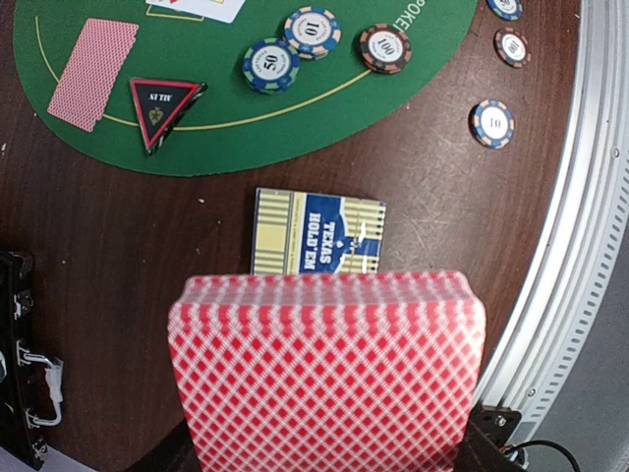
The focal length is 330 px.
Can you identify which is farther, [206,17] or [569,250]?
[569,250]

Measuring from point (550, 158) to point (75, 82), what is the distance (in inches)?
17.10

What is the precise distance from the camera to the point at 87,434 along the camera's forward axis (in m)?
0.272

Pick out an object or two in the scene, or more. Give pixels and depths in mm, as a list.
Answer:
- card box [317, 234]: 229 mm

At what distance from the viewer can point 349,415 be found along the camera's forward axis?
6.1 cm

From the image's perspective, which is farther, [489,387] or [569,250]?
[489,387]

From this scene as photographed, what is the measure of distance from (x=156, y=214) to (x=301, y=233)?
0.386 feet

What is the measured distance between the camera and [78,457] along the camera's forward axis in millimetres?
279

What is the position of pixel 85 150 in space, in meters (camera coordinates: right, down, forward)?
(-0.200, -0.080, 0.222)

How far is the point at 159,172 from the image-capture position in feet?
0.754

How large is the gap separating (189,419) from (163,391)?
257mm

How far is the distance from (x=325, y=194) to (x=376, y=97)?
0.276 feet

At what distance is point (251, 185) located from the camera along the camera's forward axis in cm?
23.9

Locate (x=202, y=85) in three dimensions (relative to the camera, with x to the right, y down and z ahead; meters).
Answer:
(-0.089, -0.118, 0.213)

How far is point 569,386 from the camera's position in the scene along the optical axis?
0.294 meters

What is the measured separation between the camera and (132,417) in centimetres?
27.0

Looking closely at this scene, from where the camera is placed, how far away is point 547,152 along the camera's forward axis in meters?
0.249

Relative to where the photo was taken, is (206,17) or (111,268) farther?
(111,268)
